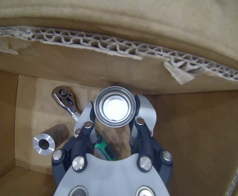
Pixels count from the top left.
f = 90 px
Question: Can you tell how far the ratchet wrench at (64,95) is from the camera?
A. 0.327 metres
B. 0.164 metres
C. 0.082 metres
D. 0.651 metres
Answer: B

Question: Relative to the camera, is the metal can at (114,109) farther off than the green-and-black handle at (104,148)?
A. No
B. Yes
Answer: A

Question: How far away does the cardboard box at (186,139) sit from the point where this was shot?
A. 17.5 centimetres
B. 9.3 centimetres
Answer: B

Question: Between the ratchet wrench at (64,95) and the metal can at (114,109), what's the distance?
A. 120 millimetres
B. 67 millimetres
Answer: A

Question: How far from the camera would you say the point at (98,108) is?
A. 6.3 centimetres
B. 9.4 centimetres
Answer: B

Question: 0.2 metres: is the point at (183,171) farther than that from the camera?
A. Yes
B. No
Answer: B

